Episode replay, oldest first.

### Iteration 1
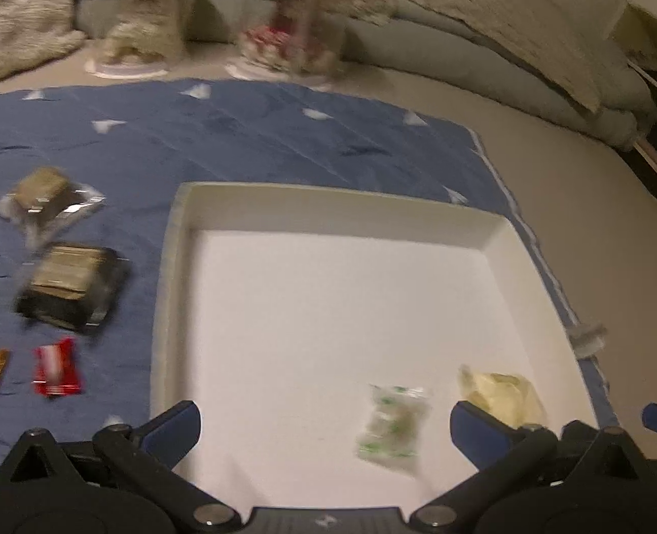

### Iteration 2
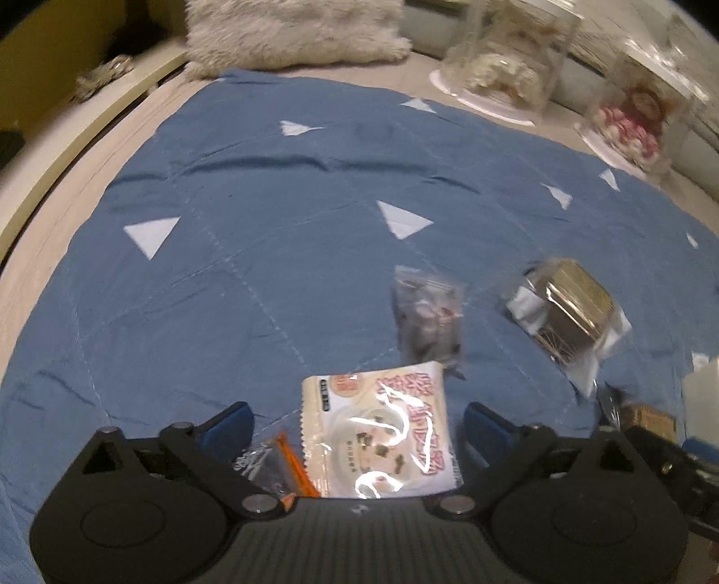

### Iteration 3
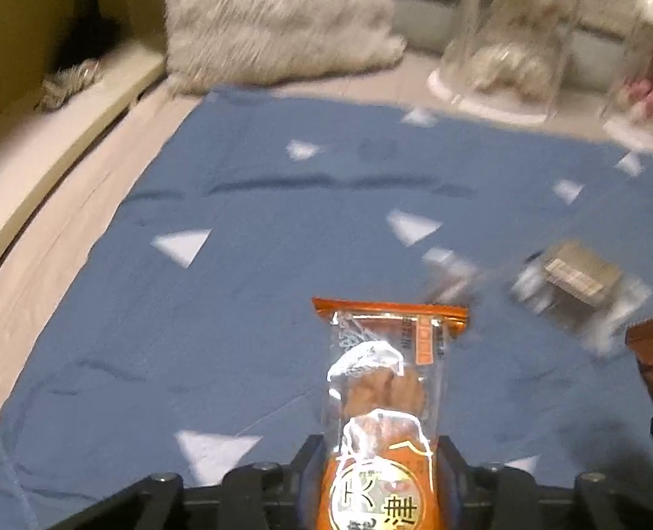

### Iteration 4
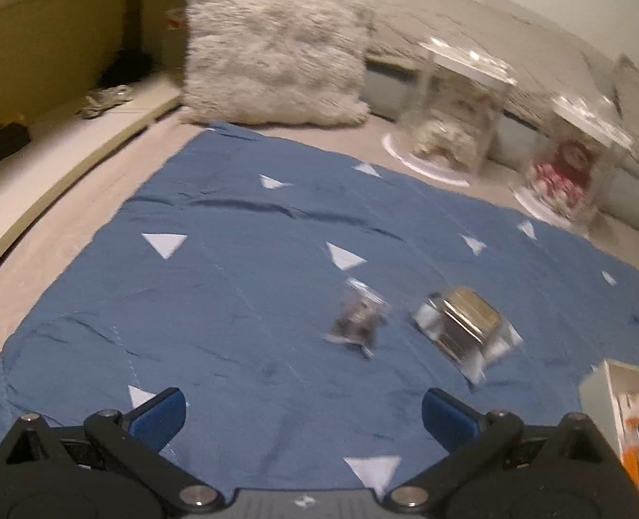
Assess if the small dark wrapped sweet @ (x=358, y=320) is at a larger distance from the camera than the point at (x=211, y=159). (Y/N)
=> N
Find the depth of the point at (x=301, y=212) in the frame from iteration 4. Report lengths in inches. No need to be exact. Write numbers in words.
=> Fifteen inches
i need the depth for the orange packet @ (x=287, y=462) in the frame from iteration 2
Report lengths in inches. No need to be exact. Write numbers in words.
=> Six inches
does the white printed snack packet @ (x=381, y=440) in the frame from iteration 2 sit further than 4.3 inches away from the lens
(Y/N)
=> Y
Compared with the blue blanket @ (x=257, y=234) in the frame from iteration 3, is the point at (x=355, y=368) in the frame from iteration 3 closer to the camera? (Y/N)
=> Y
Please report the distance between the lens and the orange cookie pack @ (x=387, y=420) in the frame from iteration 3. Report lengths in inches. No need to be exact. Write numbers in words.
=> Five inches
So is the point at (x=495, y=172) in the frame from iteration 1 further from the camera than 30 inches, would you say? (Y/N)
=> N
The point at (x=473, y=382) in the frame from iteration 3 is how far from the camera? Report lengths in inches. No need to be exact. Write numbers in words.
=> Ten inches
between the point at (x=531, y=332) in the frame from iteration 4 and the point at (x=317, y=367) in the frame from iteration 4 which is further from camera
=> The point at (x=531, y=332) in the frame from iteration 4
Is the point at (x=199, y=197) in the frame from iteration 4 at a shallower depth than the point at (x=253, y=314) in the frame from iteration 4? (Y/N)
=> N
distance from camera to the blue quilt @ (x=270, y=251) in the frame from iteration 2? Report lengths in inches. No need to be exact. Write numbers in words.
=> Eight inches
